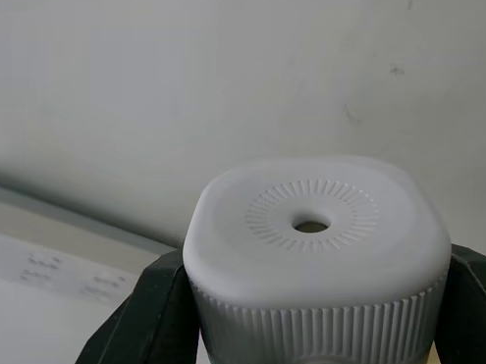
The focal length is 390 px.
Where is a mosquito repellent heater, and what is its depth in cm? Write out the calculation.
Location: (316, 257)
Edges: (195, 294), (444, 285)
Apparent size = sqrt((444 - 195)^2 + (294 - 285)^2) = 249 px
True size: about 4.8 cm
Distance from the camera = focal length * true size / apparent size = 390 * 4.8 / 249 = 7.5 cm
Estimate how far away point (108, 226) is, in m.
0.263
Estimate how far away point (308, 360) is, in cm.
7.3
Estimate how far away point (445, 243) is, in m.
0.074
